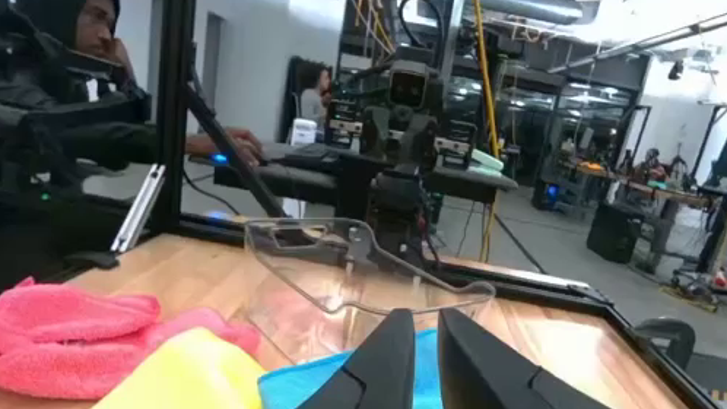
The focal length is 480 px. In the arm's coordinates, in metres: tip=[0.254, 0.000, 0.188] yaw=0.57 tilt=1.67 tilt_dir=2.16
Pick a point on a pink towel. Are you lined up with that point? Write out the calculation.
Pink towel: at (54, 342)
Going straight down, the gripper lands: below the image
Offset right in the image ≈ -0.245 m
Offset up in the image ≈ 0.245 m
Image right, in the arm's axes = (cos(yaw), sin(yaw)) = (cos(0.57), sin(0.57)) = (0.842, 0.540)
Image up, in the arm's axes = (-sin(yaw), cos(yaw)) = (-0.540, 0.842)
Move = offset right * image right + offset up * image up = -0.245 * (0.842, 0.540) + 0.245 * (-0.540, 0.842) = (-0.339, 0.074) m
Goal = tip + move = (0.254, 0.000) + (-0.339, 0.074) = (-0.085, 0.074) m
Length of the move = sqrt((-0.339)^2 + 0.074^2) = 0.347 m
Lined up (within 0.02 m)? 0.347 >= 0.02, so no
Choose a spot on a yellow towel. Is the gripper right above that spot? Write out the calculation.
Yellow towel: at (190, 387)
Going straight down, the gripper lands: below the image
Offset right in the image ≈ -0.119 m
Offset up in the image ≈ 0.201 m
Image right, in the arm's axes = (cos(yaw), sin(yaw)) = (cos(0.57), sin(0.57)) = (0.842, 0.540)
Image up, in the arm's axes = (-sin(yaw), cos(yaw)) = (-0.540, 0.842)
Move = offset right * image right + offset up * image up = -0.119 * (0.842, 0.540) + 0.201 * (-0.540, 0.842) = (-0.209, 0.105) m
Goal = tip + move = (0.254, 0.000) + (-0.209, 0.105) = (0.045, 0.105) m
Length of the move = sqrt((-0.209)^2 + 0.105^2) = 0.234 m
Lined up (within 0.02 m)? 0.234 >= 0.02, so no
